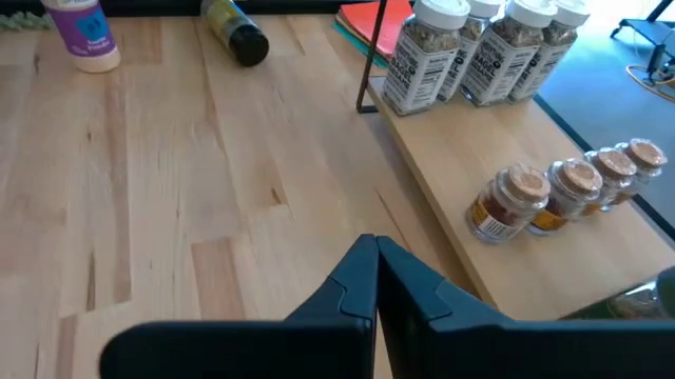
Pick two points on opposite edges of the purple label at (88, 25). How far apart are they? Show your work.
Actual size: about 4.5 cm
Edge pixels: (62, 36), (105, 18)
Size in pixels = sqrt((105 - 62)^2 + (36 - 18)^2) = 47 px
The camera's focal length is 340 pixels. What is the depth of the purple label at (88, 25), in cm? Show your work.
Depth = focal length * actual size / size in pixels = 340 * 4.5 / 47 = 32.6 cm
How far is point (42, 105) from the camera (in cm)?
33.5
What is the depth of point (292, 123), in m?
0.380
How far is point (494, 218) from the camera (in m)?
0.253
